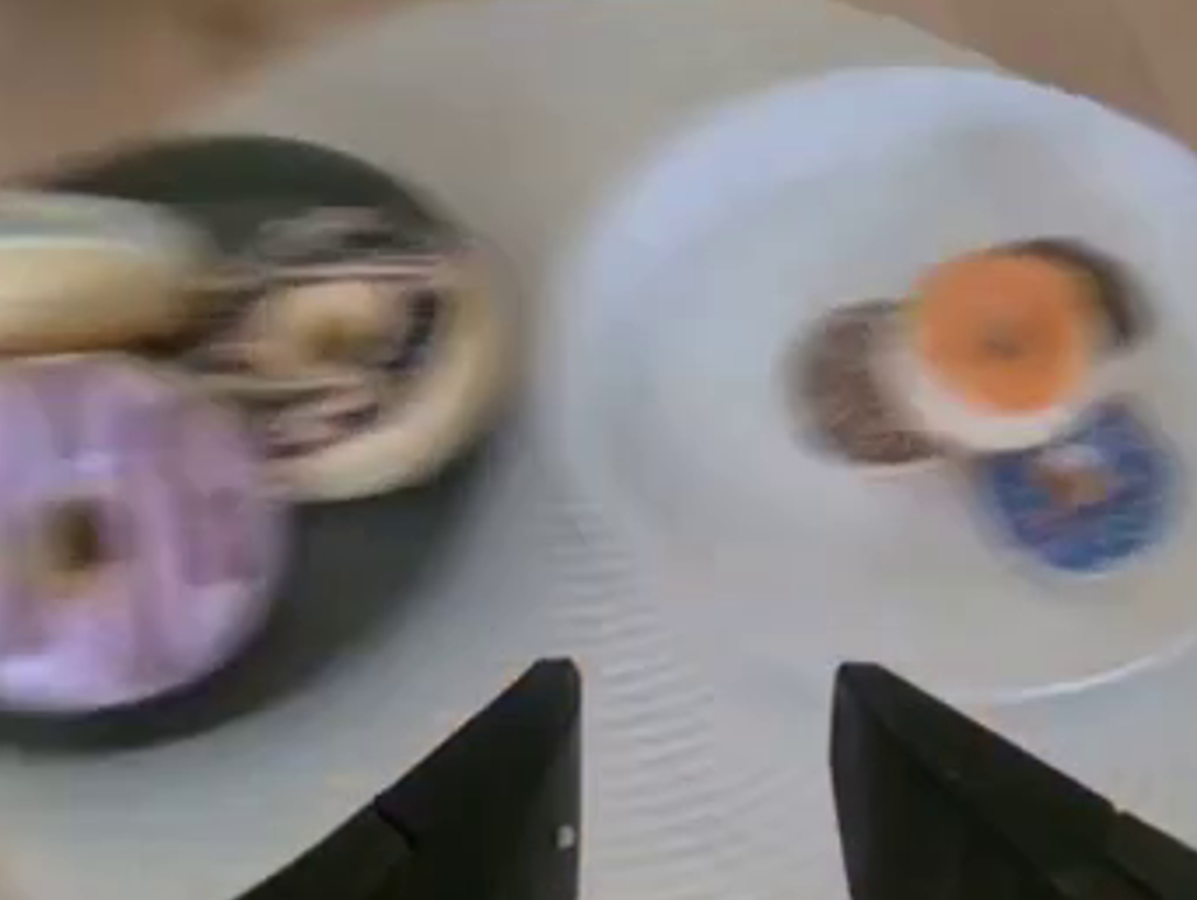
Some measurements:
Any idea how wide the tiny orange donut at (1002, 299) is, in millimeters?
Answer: about 41 mm
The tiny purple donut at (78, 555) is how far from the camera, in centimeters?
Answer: about 24.9 cm
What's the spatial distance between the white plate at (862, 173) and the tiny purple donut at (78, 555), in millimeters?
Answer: about 235 mm
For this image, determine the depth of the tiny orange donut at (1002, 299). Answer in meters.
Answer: about 0.257 m
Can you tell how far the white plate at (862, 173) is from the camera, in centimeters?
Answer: about 32.9 cm
